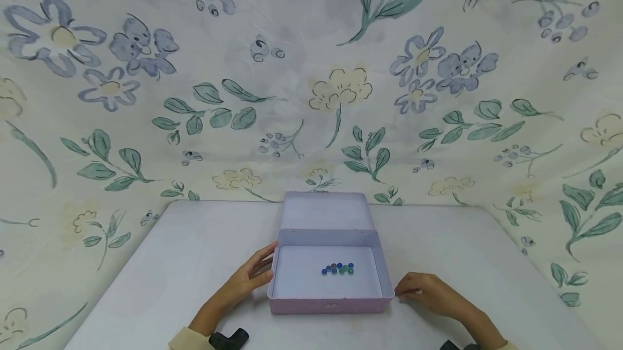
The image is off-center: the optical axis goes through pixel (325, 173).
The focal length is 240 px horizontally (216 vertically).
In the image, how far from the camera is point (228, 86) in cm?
47.4

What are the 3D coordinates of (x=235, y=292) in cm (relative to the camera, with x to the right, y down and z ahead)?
(-16.4, 24.0, 42.8)

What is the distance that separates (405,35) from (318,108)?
21.8cm

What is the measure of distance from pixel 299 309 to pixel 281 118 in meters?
0.443

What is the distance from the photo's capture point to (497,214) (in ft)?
2.353

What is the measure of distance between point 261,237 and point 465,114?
614 mm

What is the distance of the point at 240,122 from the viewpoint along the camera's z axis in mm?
521

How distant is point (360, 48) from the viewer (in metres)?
0.444

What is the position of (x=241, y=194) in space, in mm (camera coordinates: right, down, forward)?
(-249, 70, 697)

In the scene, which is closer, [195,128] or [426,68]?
[426,68]

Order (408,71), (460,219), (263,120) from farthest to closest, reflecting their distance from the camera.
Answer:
(460,219)
(263,120)
(408,71)

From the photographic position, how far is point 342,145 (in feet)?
1.919

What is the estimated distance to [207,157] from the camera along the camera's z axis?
0.599 metres

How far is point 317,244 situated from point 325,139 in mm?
290

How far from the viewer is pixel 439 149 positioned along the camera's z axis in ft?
2.020

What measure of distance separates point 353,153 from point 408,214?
0.296 m

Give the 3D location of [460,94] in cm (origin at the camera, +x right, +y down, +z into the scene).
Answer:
(29.6, -19.3, 51.5)

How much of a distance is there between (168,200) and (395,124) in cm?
66.2

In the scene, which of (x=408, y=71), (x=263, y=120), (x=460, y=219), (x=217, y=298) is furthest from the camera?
(x=460, y=219)

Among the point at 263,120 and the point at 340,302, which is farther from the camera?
the point at 263,120

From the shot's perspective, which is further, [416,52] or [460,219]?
[460,219]

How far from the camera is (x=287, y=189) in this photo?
0.683m

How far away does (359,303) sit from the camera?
0.461 meters
